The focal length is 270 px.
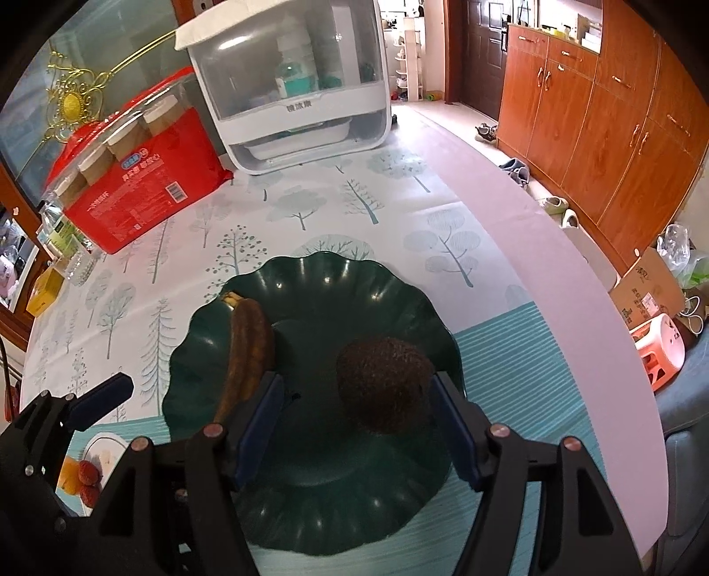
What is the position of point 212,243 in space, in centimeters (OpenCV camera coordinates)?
(-18.3, -7.9, 30.6)

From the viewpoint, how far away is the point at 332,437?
17.5 centimetres

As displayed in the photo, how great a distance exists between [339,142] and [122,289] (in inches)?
15.89

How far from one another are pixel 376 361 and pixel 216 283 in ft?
0.697

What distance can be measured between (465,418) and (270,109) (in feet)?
1.227

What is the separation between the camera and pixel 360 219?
28.9cm

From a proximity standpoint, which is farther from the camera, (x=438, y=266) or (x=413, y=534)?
(x=438, y=266)

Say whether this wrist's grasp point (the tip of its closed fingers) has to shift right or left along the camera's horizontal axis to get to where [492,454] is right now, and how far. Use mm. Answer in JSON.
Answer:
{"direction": "right", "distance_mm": 41}

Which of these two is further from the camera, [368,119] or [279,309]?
[368,119]

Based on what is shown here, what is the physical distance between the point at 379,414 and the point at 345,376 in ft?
0.097

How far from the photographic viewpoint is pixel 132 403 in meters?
0.207

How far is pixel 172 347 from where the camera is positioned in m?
0.237

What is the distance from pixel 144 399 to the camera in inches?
8.23

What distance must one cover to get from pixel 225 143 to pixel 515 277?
407mm

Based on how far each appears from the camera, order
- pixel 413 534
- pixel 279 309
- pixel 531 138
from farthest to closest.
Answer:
pixel 531 138, pixel 279 309, pixel 413 534

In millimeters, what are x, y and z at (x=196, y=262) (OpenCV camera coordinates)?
(-198, -53, 293)

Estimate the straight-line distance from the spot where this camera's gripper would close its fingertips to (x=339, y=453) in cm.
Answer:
7.9

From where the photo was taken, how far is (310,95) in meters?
0.265

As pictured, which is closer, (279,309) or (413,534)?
(413,534)

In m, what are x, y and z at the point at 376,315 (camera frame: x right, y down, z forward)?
(0.017, 0.008, 0.211)

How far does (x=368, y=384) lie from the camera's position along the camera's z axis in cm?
14.5

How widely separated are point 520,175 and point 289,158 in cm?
165.1

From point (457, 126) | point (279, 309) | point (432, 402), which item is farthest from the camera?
point (457, 126)

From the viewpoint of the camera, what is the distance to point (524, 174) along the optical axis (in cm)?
134.8

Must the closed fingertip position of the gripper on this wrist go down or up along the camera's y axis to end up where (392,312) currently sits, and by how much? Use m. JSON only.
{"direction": "up", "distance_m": 0.031}

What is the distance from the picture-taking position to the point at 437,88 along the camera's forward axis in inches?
86.59

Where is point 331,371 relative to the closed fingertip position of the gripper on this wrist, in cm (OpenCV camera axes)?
(-1.9, 1.4, 7.0)
